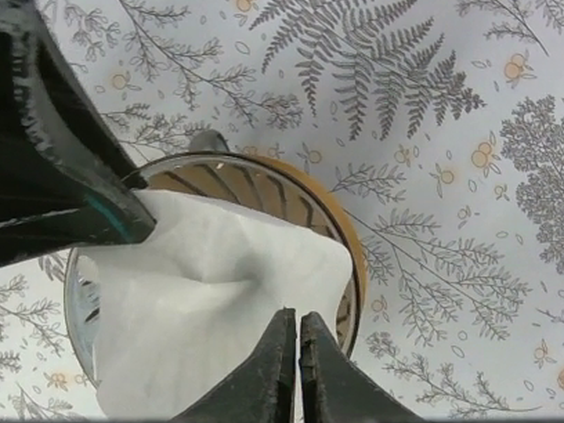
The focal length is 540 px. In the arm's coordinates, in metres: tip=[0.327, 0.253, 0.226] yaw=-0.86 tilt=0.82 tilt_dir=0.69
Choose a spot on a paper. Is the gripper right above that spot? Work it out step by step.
Paper: pixel (191, 296)
Spot straight below the gripper: (295, 298)
Offset right in the picture ≈ -0.039 m
Offset up in the picture ≈ 0.001 m
Picture right, in the arm's axes = (cos(yaw), sin(yaw)) = (cos(-0.86), sin(-0.86)) = (0.652, -0.758)
Picture up, in the arm's axes = (-sin(yaw), cos(yaw)) = (0.758, 0.652)
Move = offset right * picture right + offset up * picture up = -0.039 * (0.652, -0.758) + 0.001 * (0.758, 0.652) = (-0.025, 0.030) m
New position = tip + move = (0.327, 0.253) + (-0.025, 0.030) = (0.302, 0.283) m
Distance to move = sqrt((-0.025)^2 + 0.030^2) = 0.039 m
Lined up (within 0.02 m)? 0.039 >= 0.02, so no
